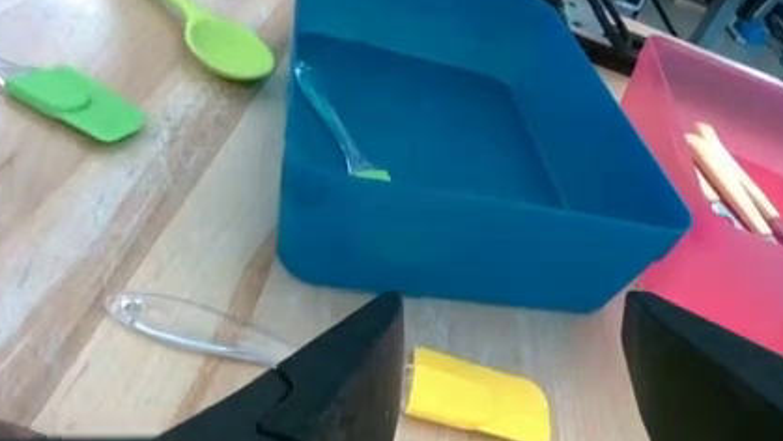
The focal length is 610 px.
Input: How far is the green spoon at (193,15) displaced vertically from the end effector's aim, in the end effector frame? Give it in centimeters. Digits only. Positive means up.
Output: 4.1
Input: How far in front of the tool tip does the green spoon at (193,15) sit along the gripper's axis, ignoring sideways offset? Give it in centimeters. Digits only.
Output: 28.5
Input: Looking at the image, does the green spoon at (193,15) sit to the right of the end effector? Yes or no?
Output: no
